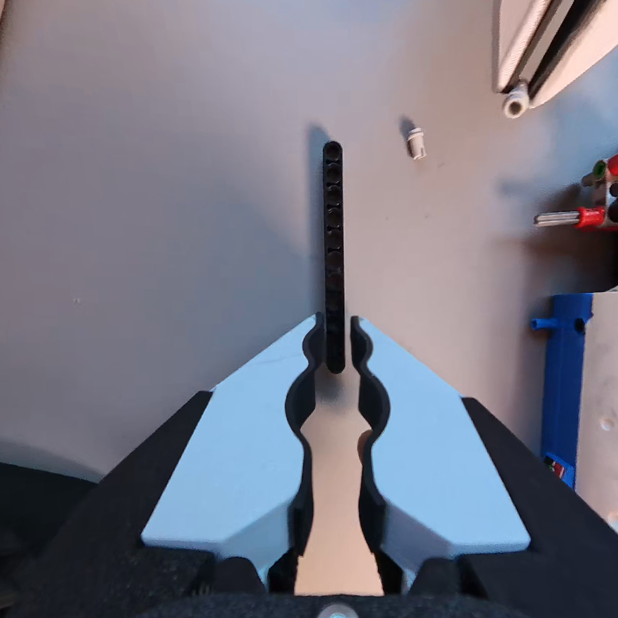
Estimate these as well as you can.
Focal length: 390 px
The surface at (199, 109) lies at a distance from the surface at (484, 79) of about eleven centimetres.
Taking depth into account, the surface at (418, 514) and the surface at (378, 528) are one centimetre apart.
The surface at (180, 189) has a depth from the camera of sixteen centimetres.
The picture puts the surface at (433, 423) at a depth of eight centimetres.
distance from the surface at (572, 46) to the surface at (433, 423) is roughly nine centimetres
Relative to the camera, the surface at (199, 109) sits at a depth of sixteen centimetres.
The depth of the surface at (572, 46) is nine centimetres.
